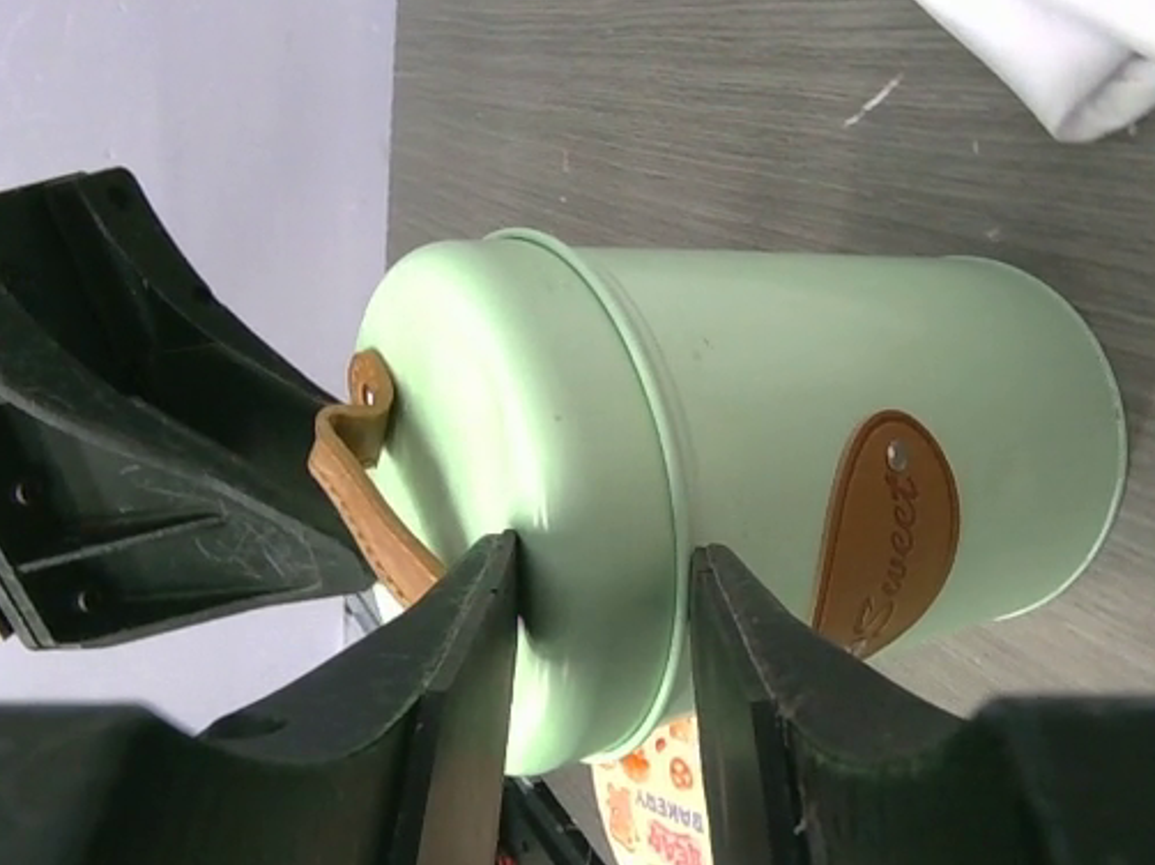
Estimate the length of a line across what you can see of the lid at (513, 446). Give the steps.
Physical size ~ 9.5 cm
Opposite edges: (430, 247), (634, 736)
Size in pixels = sqrt((634 - 430)**2 + (736 - 247)**2) = 530 px
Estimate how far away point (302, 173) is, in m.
0.643
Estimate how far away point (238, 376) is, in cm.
22.2
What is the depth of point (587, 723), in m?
0.149
